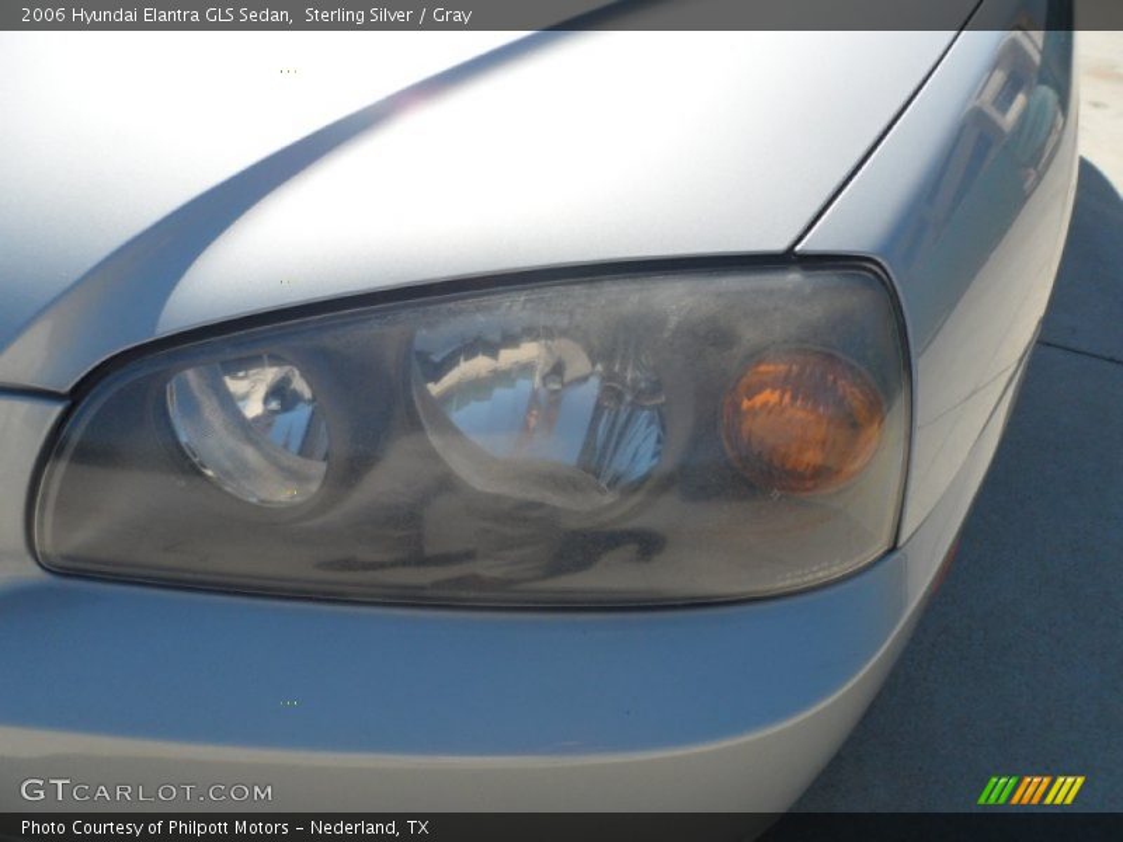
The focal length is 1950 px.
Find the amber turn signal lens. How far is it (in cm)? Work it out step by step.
Location: (802, 421)
Edge pixels: (722, 431), (883, 411)
Span in pixels = sqrt((883 - 722)^2 + (431 - 411)^2) = 162 px
Actual span ≈ 8.6 cm
Distance = focal length * actual span / span in pixels = 1950 * 8.6 / 162 = 103.5 cm
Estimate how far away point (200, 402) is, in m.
1.021
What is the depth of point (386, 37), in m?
1.120
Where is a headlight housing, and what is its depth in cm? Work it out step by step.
Location: (506, 449)
Edge pixels: (42, 484), (906, 414)
Span in pixels = sqrt((906 - 42)^2 + (484 - 414)^2) = 867 px
Actual span ≈ 45.6 cm
Distance = focal length * actual span / span in pixels = 1950 * 45.6 / 867 = 102.6 cm
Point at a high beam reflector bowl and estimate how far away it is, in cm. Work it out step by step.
Location: (251, 428)
Edge pixels: (177, 373), (322, 483)
Span in pixels = sqrt((322 - 177)^2 + (483 - 373)^2) = 182 px
Actual span ≈ 9.5 cm
Distance = focal length * actual span / span in pixels = 1950 * 9.5 / 182 = 101.8 cm
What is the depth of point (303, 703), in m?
0.999
